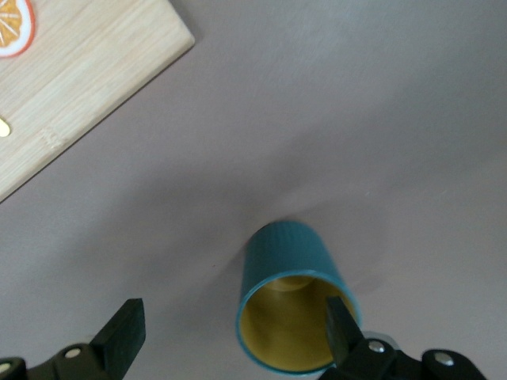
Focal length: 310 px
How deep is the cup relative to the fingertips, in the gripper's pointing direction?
116 mm.
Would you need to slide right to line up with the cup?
Yes.
